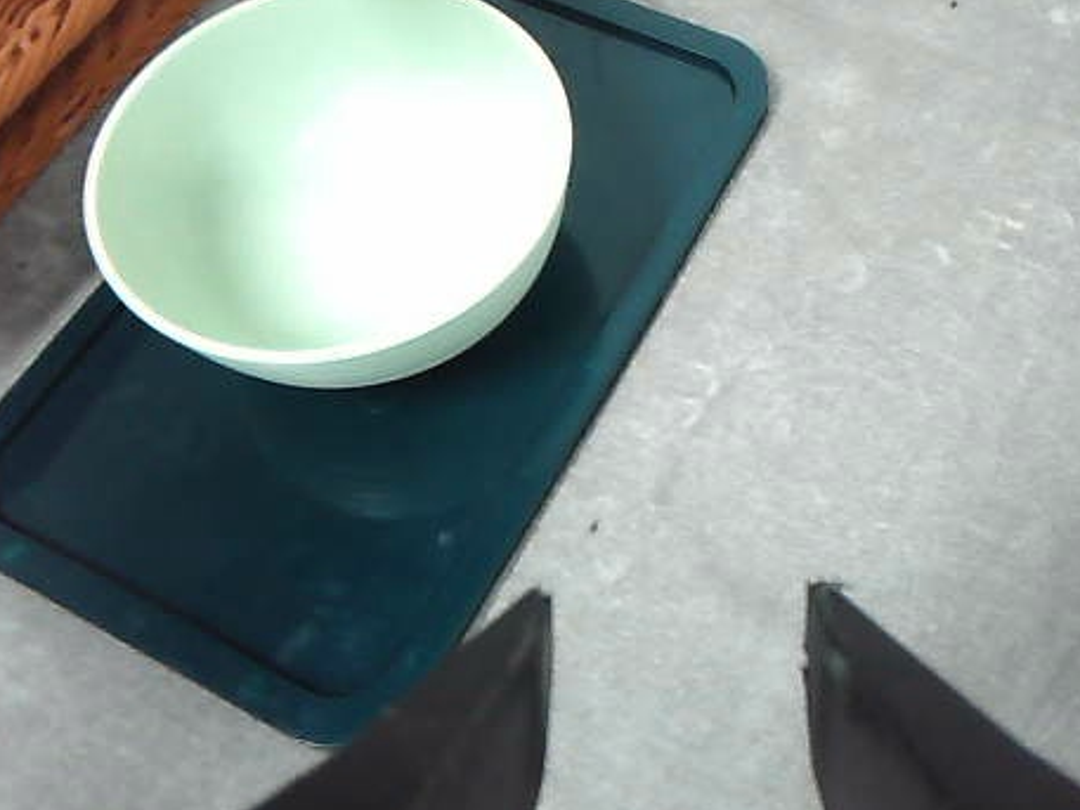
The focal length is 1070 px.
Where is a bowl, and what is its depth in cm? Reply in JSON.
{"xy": [327, 192], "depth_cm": 35.0}
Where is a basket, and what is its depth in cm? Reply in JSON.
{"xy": [22, 31], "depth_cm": 30.8}
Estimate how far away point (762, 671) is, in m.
0.292
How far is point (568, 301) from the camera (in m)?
0.344
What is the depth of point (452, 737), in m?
0.088
